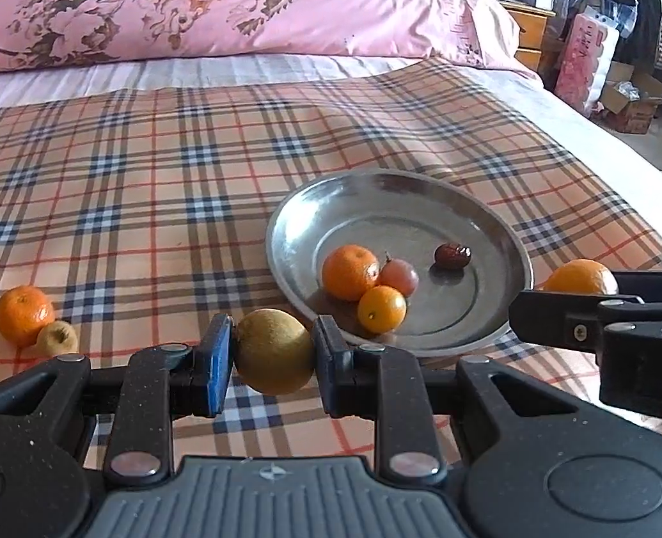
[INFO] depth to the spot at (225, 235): 39 cm
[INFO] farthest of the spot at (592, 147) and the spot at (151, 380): the spot at (592, 147)
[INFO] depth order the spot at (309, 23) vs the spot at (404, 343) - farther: the spot at (309, 23)
